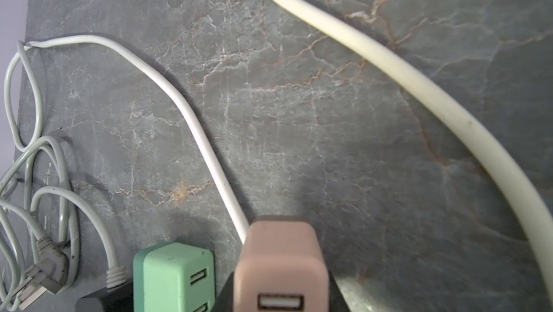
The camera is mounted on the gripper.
Input: Distance from the end of the fingers to the pink plug seen at column 280, row 297, please.
Output: 3.0 centimetres
